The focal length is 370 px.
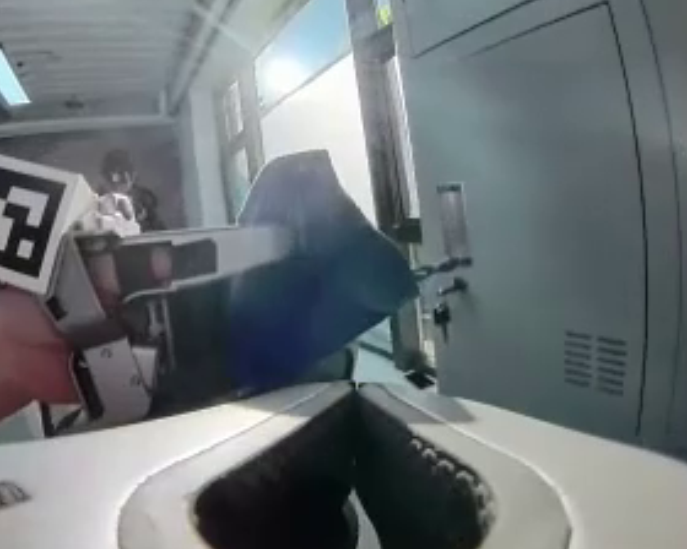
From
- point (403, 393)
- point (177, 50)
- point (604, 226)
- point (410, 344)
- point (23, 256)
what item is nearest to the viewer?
point (403, 393)

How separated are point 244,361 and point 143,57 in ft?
12.043

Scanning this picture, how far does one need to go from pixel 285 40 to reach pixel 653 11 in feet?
8.309

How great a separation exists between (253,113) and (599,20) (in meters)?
2.967

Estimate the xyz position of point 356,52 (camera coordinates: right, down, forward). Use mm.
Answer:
(54, -1003, 1489)

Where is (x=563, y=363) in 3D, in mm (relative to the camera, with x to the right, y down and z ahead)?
(238, 105, 371)

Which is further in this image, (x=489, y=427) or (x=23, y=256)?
(x=23, y=256)

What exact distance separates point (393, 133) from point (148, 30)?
2.387 m

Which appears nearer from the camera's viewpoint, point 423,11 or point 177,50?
point 423,11

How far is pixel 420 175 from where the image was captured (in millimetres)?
483

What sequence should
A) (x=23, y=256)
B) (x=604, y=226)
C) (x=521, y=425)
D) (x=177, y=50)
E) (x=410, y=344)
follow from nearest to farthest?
(x=521, y=425) → (x=23, y=256) → (x=604, y=226) → (x=410, y=344) → (x=177, y=50)

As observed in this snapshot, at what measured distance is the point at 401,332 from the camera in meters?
1.720

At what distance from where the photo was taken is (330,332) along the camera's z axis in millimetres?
227

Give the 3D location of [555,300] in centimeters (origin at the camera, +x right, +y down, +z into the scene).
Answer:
(22.4, 3.3, 36.3)

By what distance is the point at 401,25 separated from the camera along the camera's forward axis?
17.24 inches

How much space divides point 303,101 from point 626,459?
2393 mm

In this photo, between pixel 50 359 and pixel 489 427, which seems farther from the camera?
pixel 50 359

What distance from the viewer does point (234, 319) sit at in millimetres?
218

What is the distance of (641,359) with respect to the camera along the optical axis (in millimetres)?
296

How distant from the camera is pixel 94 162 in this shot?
3253 millimetres

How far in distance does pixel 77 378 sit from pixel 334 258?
0.560 feet

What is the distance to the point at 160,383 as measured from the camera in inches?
8.41

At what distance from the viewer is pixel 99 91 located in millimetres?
3049
